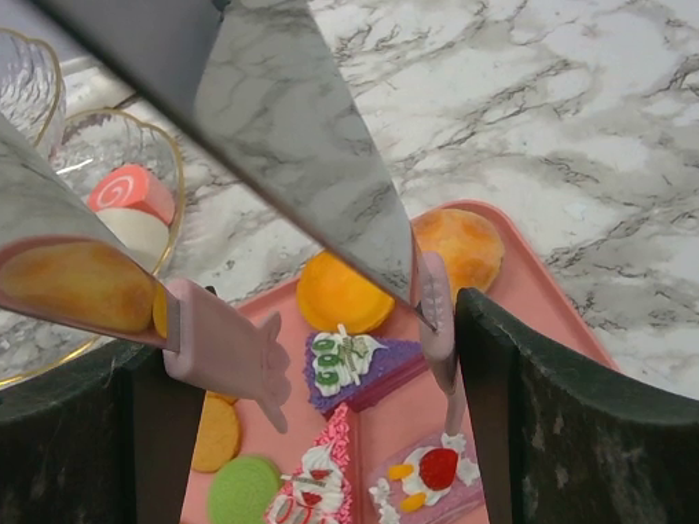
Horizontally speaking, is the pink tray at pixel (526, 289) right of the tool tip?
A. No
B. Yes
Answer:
B
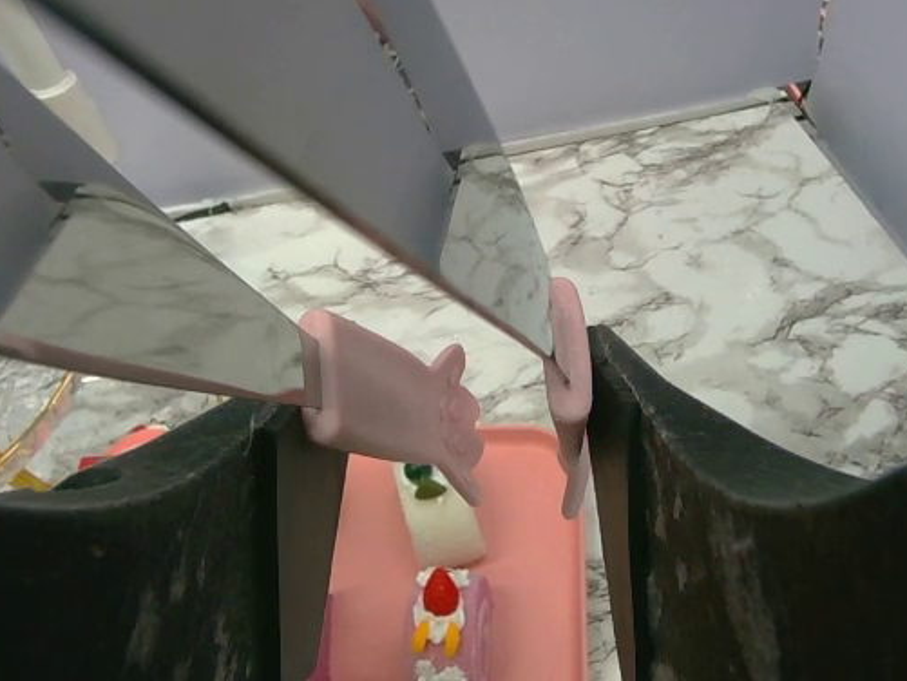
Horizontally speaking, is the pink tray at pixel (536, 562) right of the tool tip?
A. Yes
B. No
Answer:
A
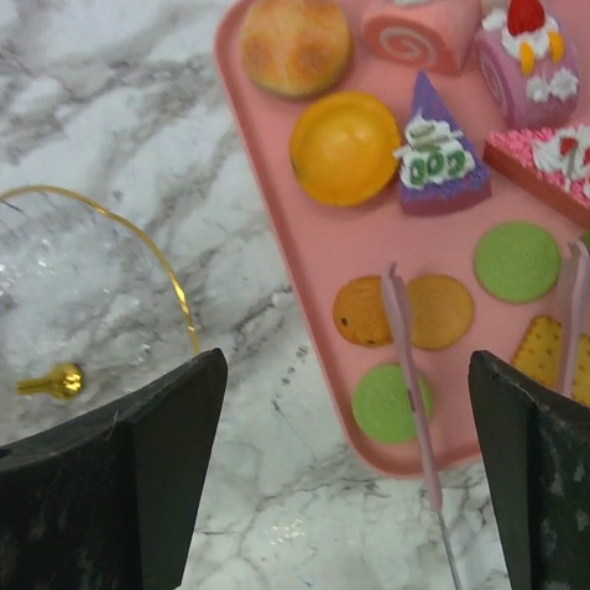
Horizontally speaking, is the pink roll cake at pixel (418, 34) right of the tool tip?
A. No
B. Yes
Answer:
B
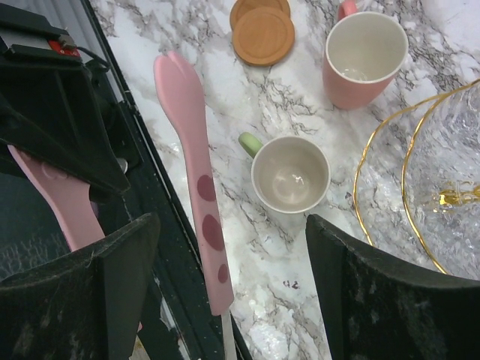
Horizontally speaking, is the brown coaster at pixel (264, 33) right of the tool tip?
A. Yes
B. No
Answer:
A
